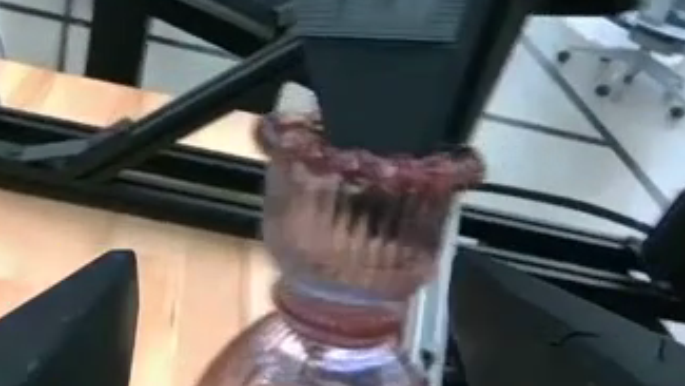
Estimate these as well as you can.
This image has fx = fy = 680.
Operator: If I drew a straight line from point x=277, y=380 to point x=403, y=275, how long would it be in cm?
Robot: 2.9 centimeters
Operator: What's the range from the camera to point x=321, y=190 in cm?
Robot: 11.3 centimeters
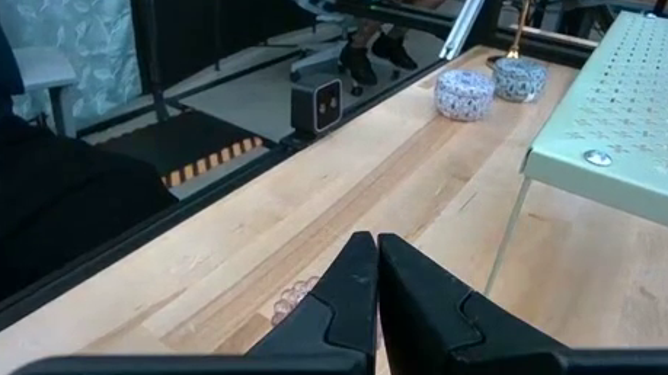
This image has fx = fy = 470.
Operator: If I drew a straight line from point x=73, y=7 to point x=402, y=39, how long would it be in cm?
Robot: 165.0 centimeters
Operator: What's the range from the camera to point x=402, y=39 in cm?
Robot: 268.1 centimeters
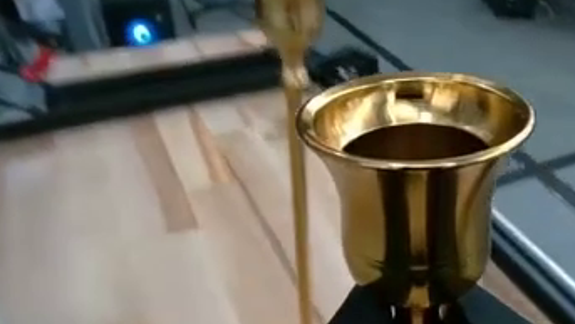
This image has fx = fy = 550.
Operator: If I drew a straight line from point x=29, y=185 to point x=538, y=292, how long would it be in cm?
Robot: 42.6 centimeters
Operator: What's the range from the camera to point x=538, y=292 in cm?
Robot: 34.7 centimeters
